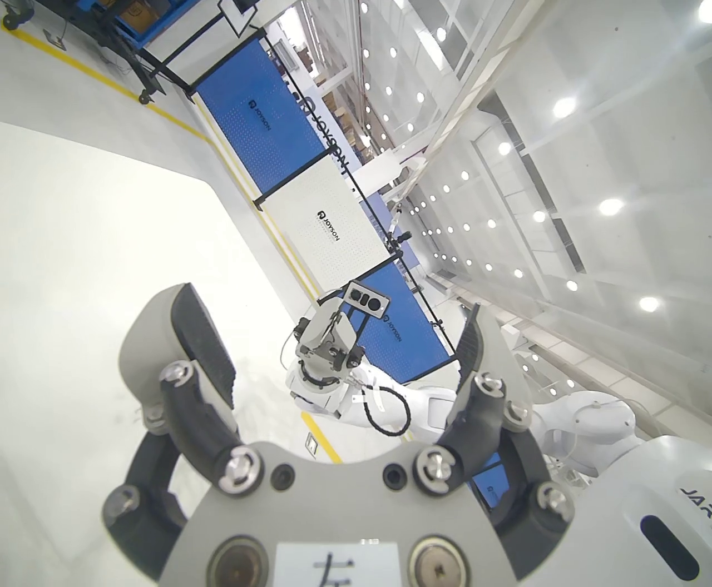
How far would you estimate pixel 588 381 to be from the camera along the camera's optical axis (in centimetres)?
467.2

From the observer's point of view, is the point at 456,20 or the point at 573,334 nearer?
the point at 456,20

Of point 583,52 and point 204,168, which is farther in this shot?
point 583,52

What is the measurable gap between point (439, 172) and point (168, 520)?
25.262ft

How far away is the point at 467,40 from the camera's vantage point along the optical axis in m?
3.779

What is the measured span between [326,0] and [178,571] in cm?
720.5

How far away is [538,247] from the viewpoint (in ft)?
17.131

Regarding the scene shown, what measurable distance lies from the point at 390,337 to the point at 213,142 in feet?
9.851

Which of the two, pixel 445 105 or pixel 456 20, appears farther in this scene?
pixel 445 105

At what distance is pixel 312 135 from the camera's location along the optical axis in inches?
111.44

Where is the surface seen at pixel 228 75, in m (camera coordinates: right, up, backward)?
(-1.260, 2.337, -2.727)

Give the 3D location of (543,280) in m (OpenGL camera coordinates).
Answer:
(4.160, 0.262, -5.486)

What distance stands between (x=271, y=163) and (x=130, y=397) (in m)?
3.142

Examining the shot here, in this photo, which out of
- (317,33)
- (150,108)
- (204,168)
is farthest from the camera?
(317,33)

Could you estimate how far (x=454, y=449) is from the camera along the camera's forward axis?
0.065 m

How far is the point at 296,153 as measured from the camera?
2.881 metres

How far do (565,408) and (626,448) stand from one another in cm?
9.6

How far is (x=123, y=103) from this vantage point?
165.9cm

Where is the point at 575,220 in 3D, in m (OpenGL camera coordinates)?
(3.819, 1.206, -4.244)

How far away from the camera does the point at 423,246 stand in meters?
7.292

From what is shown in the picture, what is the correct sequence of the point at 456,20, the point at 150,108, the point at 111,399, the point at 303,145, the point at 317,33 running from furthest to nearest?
1. the point at 317,33
2. the point at 456,20
3. the point at 303,145
4. the point at 150,108
5. the point at 111,399

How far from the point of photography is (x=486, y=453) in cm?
6.6

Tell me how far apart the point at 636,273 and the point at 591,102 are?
255.0 cm
